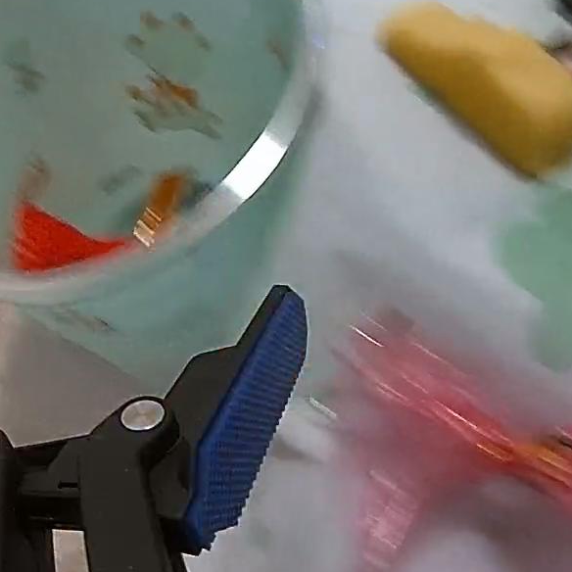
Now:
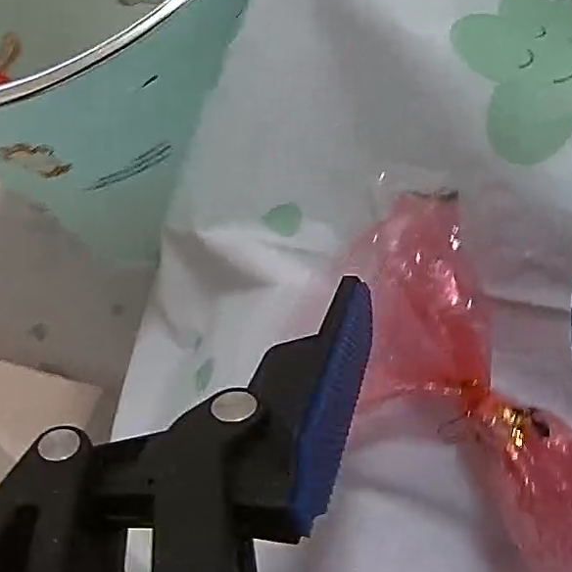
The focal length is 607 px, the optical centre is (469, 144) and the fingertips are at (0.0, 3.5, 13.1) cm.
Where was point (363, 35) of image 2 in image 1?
[410, 247]
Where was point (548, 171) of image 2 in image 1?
out of view
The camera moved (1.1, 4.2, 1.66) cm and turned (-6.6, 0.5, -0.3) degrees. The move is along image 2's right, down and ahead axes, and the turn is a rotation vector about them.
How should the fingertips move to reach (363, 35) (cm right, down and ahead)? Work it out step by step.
Match in image 1: (410, 247)
Lens distortion: small
Corrected for the turn = (410, 247) rotated by (6.6, -0.5, 0.3) degrees = (405, 176)
Parallax in y = 176 − 35 = 141 px
Pixels from centre = 176 − 144 = 32 px
Depth = (focal length × move down − pixels from centre × move ahead) / parallax = (607 × 4.2 − 32 × 1.66) / 141 = (2549.4 − 53.12) / 141 = 2496.28 / 141 = 17.7 cm
Right of the camera = (x − centre x) × depth / focal length = (363 − 469) × 17.7 / 607 = -3.1 cm
Down from the camera = (y − centre y) × depth / focal length = (35 − 144) × 17.7 / 607 = -3.2 cm
From the fingertips = (right, down, depth) − fingertips = (-3.1, -3.2, 17.7) − (0.0, 3.5, 13.1) = (-3.1, -6.7, 4.6) cm
Is that point where the fingertips would close? no
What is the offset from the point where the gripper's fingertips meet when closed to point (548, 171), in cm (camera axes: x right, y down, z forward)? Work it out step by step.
Match in image 1: out of view, so can't triangulate
Estimated depth ≈ 15.6 cm
Right of the camera = (x − centre x) × depth / focal length = (548 − 469) × 15.6 / 607 = 2.0 cm
Down from the camera = (y − centre y) × depth / focal length = (171 − 144) × 15.6 / 607 = 0.7 cm
From the fingertips = (right, down, depth) − fingertips = (2.0, 0.7, 15.6) − (0.0, 3.5, 13.1) = (2.0, -2.8, 2.5) cm
Is that point where the fingertips would close? no
